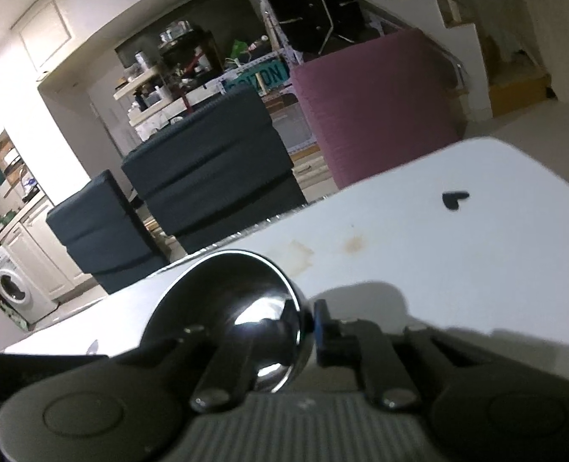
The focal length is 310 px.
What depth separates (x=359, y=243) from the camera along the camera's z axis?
0.26 meters

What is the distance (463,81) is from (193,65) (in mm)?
1616

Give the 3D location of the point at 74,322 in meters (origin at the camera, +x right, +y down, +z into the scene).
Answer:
(-0.324, 0.136, 0.387)

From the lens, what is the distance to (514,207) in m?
0.20

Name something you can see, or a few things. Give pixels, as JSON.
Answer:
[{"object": "bowl", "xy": [239, 298]}]

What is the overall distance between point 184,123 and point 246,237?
0.46 m

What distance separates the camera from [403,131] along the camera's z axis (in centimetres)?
150.1

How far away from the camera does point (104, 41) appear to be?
4.767 feet

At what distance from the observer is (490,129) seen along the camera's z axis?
156.7 cm

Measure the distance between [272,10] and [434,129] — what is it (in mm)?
1063

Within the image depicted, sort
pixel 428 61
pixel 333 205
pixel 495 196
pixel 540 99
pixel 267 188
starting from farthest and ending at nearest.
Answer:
pixel 540 99
pixel 428 61
pixel 267 188
pixel 333 205
pixel 495 196

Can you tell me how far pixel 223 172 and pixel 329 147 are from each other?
0.89m

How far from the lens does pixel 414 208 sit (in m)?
0.26

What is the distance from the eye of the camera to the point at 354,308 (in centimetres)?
21.1

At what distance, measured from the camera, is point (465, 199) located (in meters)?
0.24

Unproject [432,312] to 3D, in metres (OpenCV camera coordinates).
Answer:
(0.093, 0.052, 0.179)

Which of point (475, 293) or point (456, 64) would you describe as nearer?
point (475, 293)

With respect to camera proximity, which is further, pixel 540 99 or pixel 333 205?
pixel 540 99
